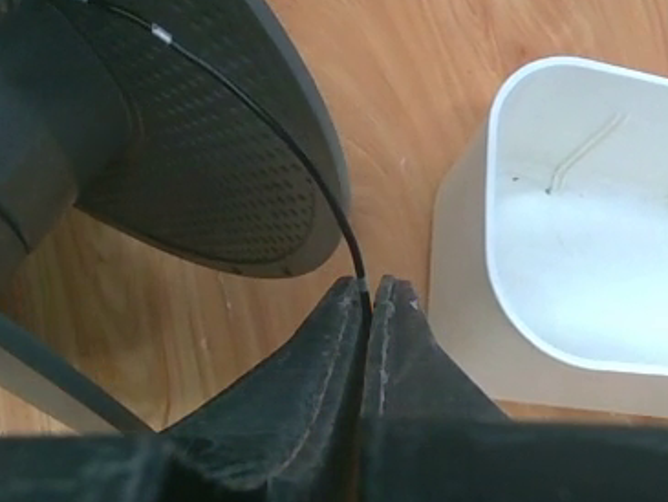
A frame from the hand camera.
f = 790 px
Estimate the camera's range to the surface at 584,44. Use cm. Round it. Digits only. 35
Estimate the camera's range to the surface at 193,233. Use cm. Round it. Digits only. 20
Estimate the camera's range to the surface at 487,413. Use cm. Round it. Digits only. 9
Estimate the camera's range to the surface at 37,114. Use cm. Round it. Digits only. 16
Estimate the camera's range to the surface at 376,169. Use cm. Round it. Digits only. 31
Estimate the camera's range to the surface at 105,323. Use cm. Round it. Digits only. 28
